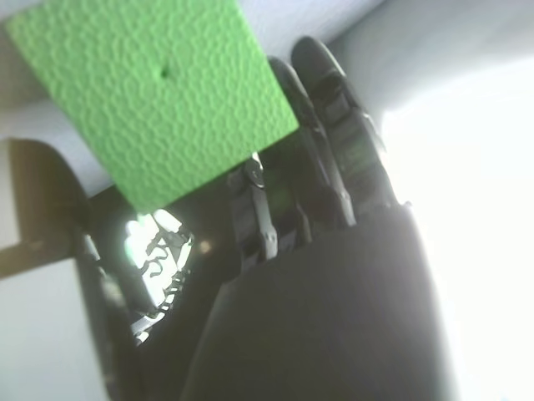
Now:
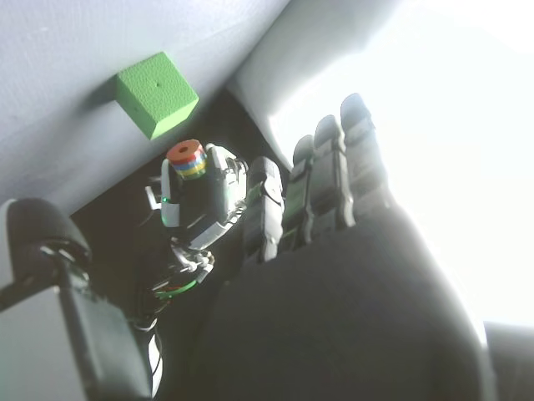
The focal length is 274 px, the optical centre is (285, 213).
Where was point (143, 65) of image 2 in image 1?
out of view
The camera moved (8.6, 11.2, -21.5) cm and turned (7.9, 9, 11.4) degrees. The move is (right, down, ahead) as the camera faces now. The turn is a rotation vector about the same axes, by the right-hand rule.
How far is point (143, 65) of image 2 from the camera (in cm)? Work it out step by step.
Match in image 1: out of view, so can't triangulate
Depth by eye ≈ 27.8 cm
